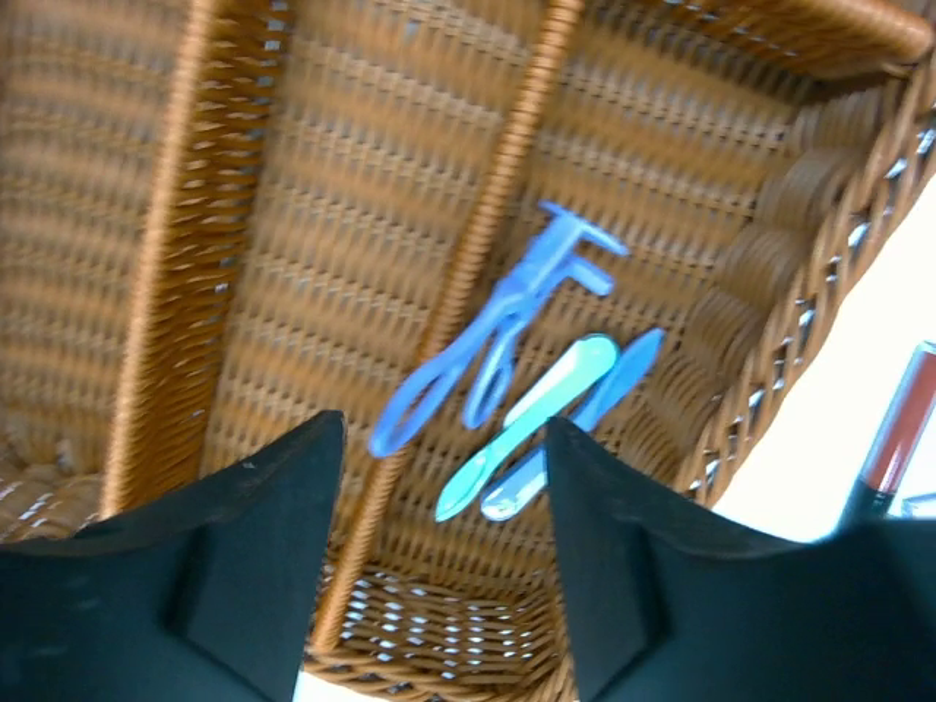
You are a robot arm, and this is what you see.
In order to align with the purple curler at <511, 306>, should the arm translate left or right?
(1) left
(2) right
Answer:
2
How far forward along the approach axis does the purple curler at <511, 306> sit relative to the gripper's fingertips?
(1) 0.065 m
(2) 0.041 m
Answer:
2
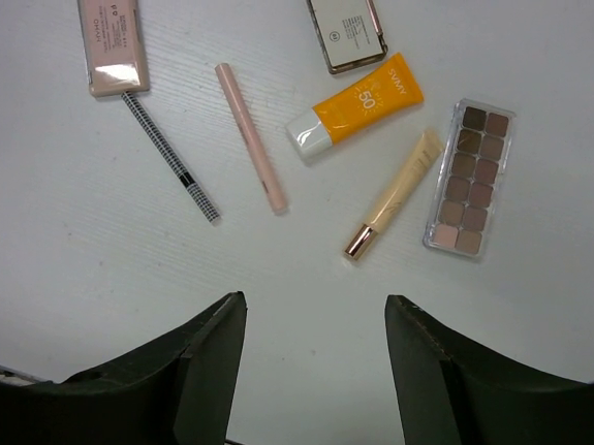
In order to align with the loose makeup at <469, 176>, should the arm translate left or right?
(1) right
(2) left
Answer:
1
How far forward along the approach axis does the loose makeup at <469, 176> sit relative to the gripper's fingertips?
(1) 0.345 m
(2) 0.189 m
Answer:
2
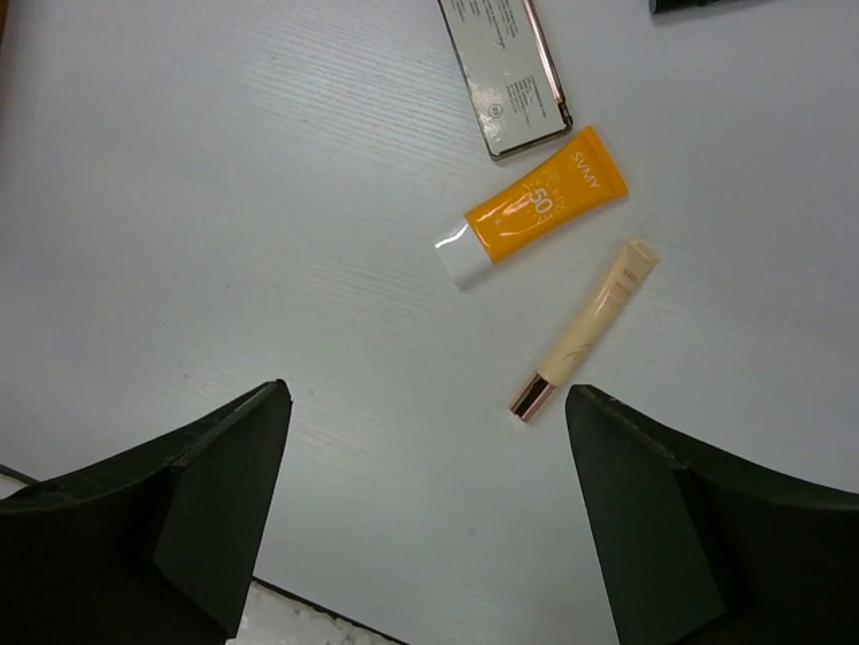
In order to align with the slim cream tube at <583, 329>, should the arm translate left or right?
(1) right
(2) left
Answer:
1
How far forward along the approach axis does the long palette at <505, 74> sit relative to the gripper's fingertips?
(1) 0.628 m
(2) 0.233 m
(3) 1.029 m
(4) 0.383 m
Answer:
2
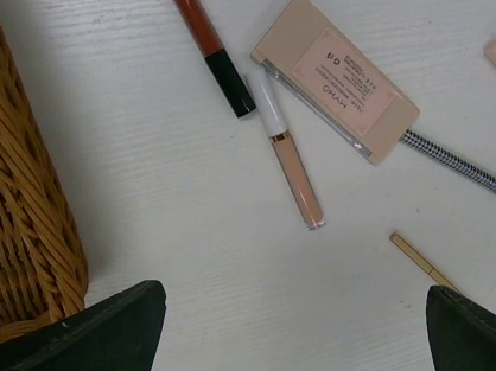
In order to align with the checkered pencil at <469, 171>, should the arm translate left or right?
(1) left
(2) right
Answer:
2
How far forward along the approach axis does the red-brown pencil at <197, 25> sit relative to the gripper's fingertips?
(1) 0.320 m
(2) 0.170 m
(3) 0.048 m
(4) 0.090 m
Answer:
2
